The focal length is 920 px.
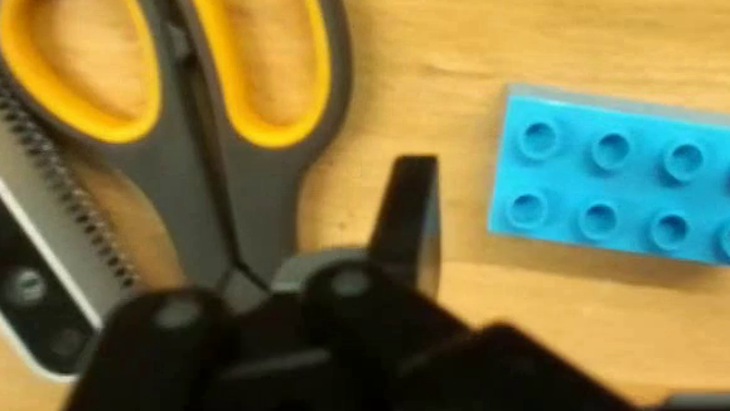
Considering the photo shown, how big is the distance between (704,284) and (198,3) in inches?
5.46

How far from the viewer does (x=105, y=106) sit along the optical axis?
23.5cm

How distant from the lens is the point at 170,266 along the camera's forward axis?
0.808 ft

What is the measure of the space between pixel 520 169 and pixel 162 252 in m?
0.09

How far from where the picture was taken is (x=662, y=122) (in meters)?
0.20

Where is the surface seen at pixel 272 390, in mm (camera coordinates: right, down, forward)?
(-10, 22, 116)

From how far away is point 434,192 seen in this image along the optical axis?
0.14 m

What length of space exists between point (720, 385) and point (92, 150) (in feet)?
0.55

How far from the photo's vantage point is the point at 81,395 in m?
0.10

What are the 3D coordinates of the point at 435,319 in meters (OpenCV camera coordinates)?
(0.008, 0.013, 0.106)

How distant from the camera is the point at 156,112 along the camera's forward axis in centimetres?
22.3

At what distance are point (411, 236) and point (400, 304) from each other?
0.77 inches

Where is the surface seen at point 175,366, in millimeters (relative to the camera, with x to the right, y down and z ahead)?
(-19, 16, 102)

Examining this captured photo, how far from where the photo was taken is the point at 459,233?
0.23 meters

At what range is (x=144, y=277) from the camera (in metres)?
0.25

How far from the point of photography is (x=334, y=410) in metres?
0.12
